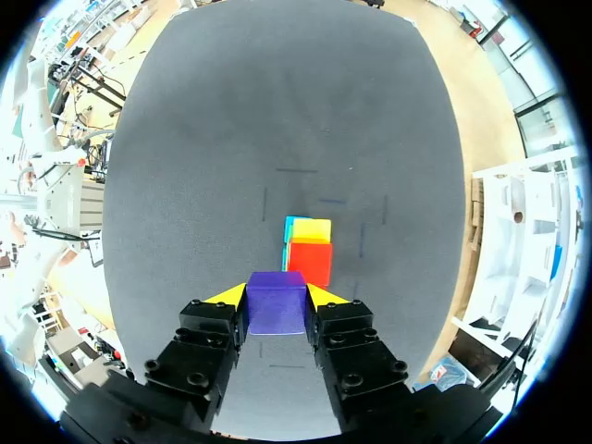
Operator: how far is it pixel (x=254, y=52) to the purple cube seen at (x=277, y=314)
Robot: 37.7 cm
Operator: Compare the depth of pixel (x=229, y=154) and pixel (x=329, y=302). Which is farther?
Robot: pixel (x=229, y=154)
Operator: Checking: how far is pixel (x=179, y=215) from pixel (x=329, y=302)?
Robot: 24.3 cm
